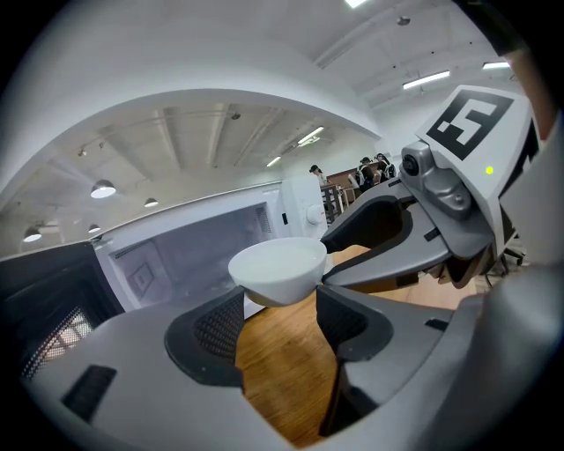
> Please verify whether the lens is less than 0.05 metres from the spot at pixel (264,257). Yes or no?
no
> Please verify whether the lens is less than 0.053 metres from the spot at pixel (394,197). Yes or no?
no
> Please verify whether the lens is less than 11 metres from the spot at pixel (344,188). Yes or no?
yes
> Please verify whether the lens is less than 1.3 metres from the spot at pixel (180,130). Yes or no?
no
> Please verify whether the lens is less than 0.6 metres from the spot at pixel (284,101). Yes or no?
no
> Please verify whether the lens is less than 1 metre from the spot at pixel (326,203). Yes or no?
no
